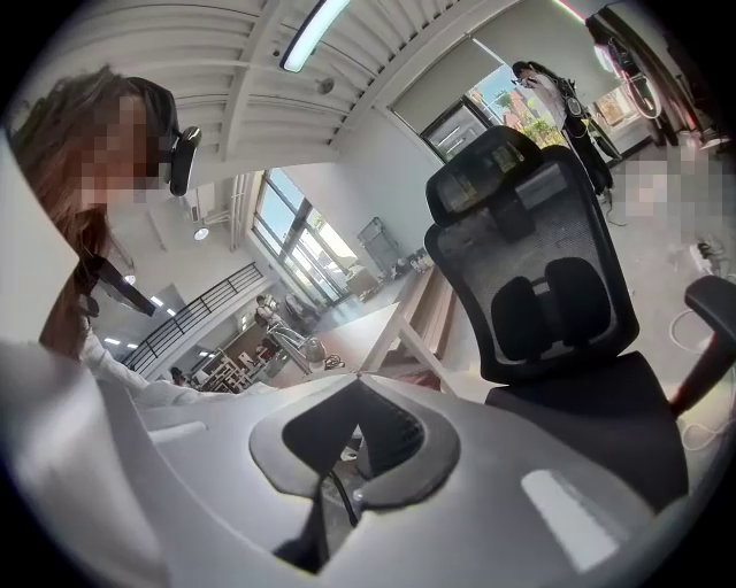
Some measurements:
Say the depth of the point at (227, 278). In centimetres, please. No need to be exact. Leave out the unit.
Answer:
547
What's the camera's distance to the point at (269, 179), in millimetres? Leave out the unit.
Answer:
4123
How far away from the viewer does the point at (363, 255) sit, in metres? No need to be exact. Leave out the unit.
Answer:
3.70
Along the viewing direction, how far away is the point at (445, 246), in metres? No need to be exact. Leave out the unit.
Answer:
0.51
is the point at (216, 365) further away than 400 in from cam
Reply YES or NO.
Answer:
NO
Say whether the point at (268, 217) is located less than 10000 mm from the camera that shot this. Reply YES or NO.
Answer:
YES
